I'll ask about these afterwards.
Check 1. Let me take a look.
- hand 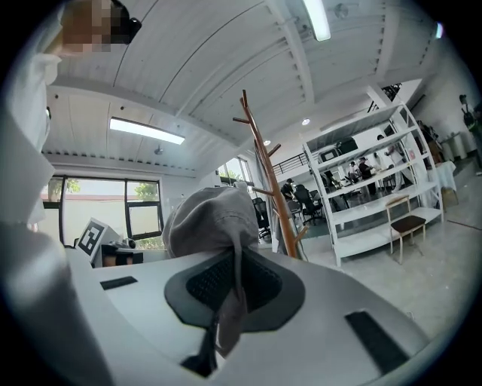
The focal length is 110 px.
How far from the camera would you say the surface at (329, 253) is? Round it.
5 ft
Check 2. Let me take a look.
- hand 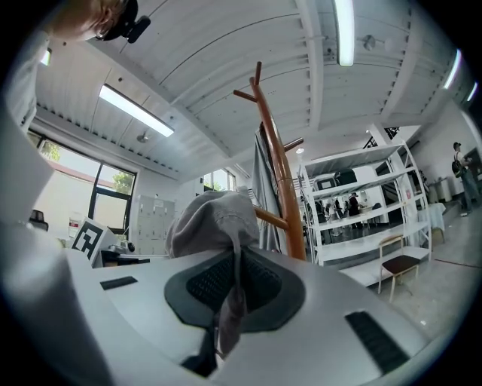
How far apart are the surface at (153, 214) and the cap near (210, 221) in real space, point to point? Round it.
10 ft
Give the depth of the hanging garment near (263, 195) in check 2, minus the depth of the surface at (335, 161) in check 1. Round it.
-3 ft
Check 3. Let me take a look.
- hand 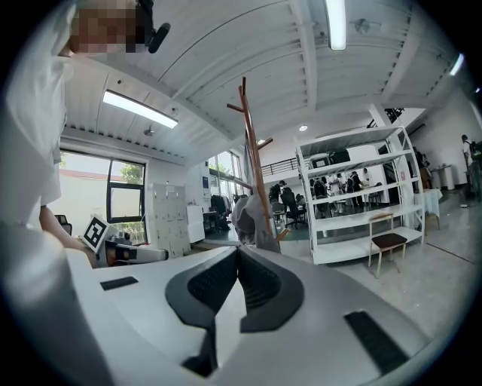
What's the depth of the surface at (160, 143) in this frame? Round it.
8 ft
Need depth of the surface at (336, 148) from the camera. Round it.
5 ft
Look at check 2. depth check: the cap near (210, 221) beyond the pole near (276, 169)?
no
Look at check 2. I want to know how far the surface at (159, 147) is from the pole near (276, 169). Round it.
10 ft
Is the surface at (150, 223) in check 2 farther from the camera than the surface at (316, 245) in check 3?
yes
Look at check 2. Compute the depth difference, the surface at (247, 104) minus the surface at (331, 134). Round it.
-1 ft
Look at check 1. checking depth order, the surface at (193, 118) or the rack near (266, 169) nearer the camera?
the rack near (266, 169)
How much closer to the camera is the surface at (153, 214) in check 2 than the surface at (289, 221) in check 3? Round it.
4 ft
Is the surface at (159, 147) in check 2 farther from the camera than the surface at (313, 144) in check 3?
yes
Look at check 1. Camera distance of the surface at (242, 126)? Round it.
8 ft
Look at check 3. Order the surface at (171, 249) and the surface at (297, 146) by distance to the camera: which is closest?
the surface at (297, 146)
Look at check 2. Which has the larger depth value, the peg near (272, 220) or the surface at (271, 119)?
the surface at (271, 119)
